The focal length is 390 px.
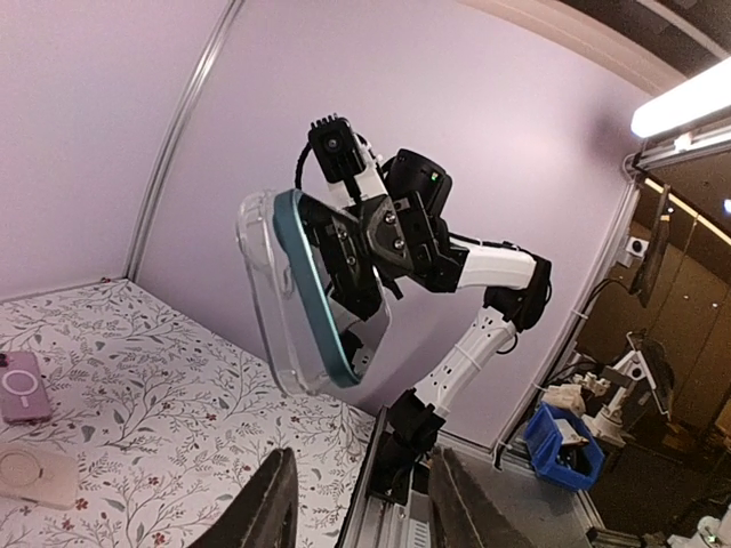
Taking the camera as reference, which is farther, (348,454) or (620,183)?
(620,183)

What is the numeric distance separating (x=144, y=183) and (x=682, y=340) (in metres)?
4.498

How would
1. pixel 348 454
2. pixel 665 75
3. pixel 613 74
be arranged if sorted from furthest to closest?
pixel 665 75, pixel 613 74, pixel 348 454

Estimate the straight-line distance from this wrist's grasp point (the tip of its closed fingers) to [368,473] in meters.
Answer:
0.583

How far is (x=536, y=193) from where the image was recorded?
0.747m

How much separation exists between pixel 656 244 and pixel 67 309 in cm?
115.1

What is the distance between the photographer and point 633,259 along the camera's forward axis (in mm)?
692

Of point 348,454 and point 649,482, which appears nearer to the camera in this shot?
point 348,454

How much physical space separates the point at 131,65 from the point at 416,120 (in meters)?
0.613

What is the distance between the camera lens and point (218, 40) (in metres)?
0.816

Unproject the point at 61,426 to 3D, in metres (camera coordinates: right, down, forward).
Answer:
(-0.395, 0.207, 0.377)

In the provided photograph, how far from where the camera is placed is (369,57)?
2.548 ft

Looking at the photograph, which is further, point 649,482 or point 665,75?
point 649,482

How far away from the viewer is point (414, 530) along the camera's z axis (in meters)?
0.494

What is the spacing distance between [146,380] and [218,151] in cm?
54.8

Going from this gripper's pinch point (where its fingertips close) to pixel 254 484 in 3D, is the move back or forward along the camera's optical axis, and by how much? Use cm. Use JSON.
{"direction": "back", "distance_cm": 2.0}

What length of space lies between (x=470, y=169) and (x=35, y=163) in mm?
849

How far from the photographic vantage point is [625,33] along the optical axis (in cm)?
180.5

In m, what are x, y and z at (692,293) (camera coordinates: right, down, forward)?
(3.358, 0.257, 2.964)

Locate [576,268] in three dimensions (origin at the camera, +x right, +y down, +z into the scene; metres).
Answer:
(0.457, 0.000, 0.746)

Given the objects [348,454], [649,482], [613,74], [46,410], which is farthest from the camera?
[649,482]

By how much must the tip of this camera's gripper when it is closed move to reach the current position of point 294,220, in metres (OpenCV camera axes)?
(-0.023, -0.068, 0.036)

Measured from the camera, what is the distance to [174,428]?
50.0 cm

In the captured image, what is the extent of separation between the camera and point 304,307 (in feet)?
0.421

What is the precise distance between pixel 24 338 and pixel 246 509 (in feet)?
2.234

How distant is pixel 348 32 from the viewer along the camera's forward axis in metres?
0.778

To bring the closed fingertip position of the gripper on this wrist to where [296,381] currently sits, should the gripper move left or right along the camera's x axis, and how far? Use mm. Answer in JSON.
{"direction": "left", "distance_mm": 23}
